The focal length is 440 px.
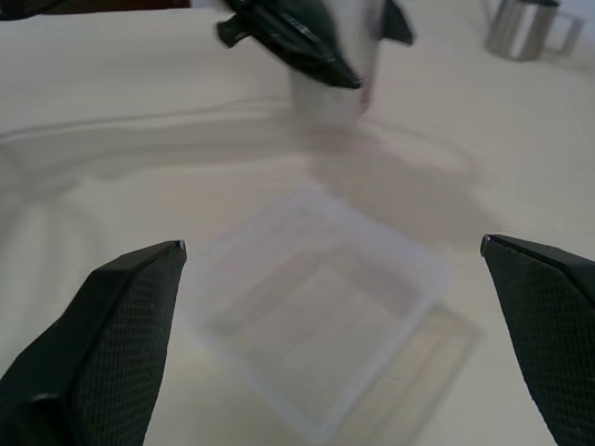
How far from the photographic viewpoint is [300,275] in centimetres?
27.0

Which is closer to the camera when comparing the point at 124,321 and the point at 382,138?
the point at 124,321

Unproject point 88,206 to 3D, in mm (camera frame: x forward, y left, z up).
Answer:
(305, 144, 11)

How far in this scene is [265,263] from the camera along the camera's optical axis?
276 millimetres

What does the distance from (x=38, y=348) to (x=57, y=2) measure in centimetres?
30.5

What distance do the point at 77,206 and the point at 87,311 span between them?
267mm

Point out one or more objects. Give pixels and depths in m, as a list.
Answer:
- box (321, 327): 0.243 m

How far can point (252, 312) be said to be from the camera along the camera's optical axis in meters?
0.247

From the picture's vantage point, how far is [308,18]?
22.4cm

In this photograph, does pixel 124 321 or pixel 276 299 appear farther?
pixel 276 299

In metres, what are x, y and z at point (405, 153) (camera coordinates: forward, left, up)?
(0.386, -0.094, 0.062)

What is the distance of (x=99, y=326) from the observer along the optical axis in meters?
0.064

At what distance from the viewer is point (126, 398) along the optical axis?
0.070 meters

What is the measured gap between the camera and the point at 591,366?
0.067 meters

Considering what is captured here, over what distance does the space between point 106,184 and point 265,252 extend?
0.442ft

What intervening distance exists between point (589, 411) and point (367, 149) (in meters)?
0.329

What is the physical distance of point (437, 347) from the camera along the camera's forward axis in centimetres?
23.9
